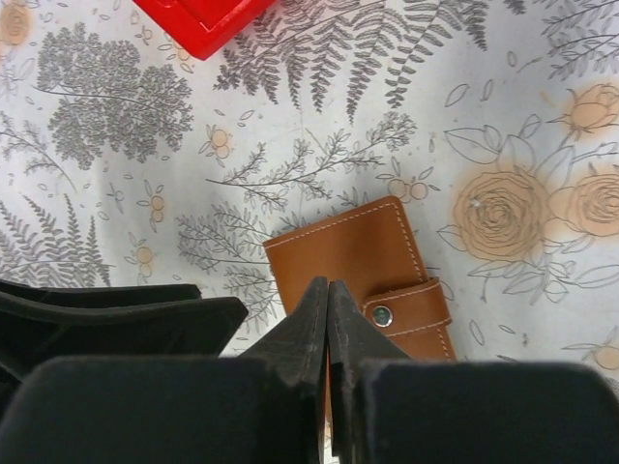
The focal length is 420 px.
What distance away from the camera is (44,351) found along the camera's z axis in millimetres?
144

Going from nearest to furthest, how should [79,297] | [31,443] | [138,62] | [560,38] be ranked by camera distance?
[31,443] → [560,38] → [79,297] → [138,62]

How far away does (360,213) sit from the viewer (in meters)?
0.199

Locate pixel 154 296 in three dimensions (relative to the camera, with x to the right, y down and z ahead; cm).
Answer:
(-8.1, 3.4, 22.3)

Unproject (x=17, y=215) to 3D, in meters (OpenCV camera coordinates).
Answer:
(-0.217, -0.012, 0.320)

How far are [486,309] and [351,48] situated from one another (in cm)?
14.0

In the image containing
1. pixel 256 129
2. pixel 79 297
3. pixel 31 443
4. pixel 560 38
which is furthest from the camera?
pixel 256 129

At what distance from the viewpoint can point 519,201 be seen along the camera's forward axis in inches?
7.09

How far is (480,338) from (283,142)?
13.9 cm

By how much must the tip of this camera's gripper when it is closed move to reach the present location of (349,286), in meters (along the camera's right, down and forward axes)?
(0.013, 0.007, 0.053)

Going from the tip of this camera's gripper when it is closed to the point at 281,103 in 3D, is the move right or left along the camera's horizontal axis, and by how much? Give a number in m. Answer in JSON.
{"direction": "left", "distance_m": 0.021}

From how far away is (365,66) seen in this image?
20.0 cm

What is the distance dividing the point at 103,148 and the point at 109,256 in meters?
0.072

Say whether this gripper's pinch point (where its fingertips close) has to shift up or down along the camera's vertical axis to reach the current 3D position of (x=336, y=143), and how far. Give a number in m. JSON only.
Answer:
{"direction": "up", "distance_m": 0.064}

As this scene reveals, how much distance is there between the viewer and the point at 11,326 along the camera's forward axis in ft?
0.445

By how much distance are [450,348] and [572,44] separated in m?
0.141

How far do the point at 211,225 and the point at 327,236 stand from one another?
80mm

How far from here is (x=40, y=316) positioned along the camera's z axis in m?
0.139

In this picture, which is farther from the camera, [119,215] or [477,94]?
[119,215]

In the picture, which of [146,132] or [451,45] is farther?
[146,132]

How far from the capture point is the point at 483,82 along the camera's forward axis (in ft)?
0.589

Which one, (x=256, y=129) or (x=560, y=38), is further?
(x=256, y=129)

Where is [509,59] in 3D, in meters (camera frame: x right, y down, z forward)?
(0.085, -0.074, 0.174)

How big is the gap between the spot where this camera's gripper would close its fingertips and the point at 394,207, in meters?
0.064

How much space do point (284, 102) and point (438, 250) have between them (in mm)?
109

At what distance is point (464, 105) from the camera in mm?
184

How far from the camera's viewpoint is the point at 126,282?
28.4cm
